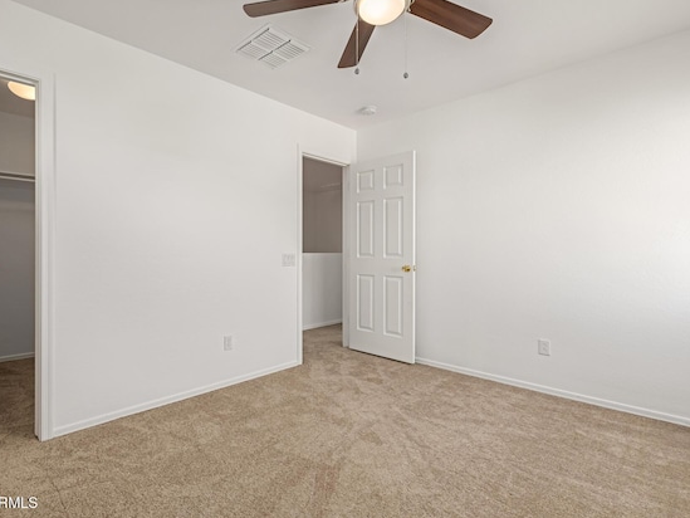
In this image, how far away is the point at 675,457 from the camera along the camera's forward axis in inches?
79.1

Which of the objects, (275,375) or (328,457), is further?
(275,375)

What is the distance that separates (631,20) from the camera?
7.40 feet

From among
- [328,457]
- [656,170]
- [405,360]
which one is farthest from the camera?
[405,360]

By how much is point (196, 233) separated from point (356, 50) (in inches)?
71.4

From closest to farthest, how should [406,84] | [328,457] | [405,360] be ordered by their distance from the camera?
[328,457] → [406,84] → [405,360]

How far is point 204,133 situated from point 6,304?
9.89ft

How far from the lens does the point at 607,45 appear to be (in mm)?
2542

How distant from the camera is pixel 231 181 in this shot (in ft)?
10.4

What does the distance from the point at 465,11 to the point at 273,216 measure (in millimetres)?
2289

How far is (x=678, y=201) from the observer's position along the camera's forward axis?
242 centimetres

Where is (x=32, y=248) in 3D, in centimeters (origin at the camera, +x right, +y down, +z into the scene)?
(-345, -12, 414)

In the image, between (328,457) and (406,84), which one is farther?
(406,84)

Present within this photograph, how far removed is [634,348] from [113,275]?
365 centimetres

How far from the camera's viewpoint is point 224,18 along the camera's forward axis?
2.26 meters

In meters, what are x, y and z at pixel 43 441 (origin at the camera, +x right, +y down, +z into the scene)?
(-1.77, 1.07, 2.20)

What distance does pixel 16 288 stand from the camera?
403cm

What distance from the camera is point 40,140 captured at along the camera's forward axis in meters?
2.24

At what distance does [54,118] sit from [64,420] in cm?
186

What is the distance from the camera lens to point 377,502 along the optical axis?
5.44 ft

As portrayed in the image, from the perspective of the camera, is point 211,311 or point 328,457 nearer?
point 328,457

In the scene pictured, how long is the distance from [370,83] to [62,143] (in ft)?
7.37

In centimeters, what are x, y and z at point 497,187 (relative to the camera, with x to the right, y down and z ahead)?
(134, -62, 322)
